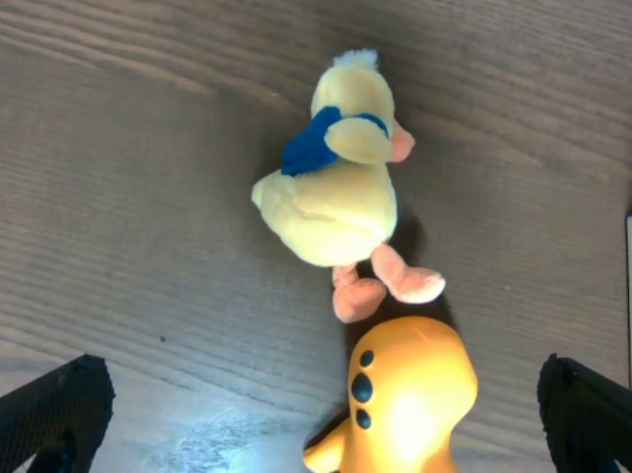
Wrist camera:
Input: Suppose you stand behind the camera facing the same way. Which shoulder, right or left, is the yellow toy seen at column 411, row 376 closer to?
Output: right
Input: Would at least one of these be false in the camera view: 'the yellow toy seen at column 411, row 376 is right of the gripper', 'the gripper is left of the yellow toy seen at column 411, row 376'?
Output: no
